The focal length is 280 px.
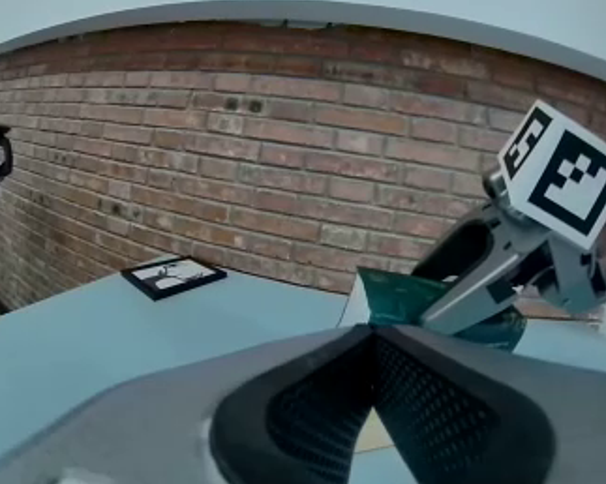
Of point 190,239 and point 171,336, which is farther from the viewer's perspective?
point 190,239

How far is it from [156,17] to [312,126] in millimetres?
576

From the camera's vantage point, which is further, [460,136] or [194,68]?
[194,68]

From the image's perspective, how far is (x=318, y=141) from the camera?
0.67 meters

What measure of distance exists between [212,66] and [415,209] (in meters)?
0.67

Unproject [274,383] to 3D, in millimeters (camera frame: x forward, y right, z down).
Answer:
(77, -9, 38)

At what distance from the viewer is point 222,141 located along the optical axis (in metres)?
0.74

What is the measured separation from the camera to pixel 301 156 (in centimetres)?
68.5

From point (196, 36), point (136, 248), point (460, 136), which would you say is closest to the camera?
point (460, 136)

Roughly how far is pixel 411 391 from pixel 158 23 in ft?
3.59

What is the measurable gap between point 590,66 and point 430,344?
78.1 centimetres

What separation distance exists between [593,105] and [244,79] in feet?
3.11

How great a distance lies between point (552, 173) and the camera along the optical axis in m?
0.12

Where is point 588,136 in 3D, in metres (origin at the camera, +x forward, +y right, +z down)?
(0.101, 0.160, -0.056)

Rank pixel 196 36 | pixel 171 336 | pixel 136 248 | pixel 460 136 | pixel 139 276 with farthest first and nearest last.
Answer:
pixel 136 248
pixel 196 36
pixel 139 276
pixel 460 136
pixel 171 336

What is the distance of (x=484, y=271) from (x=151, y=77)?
3.268ft

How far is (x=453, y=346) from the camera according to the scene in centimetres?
9.0

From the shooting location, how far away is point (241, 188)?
0.75 metres

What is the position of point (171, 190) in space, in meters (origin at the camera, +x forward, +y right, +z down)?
(0.816, -0.383, -0.138)

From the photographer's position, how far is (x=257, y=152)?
2.348ft

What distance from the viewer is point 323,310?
0.64 m

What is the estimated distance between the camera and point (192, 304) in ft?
1.97

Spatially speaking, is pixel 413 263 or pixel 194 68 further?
pixel 194 68
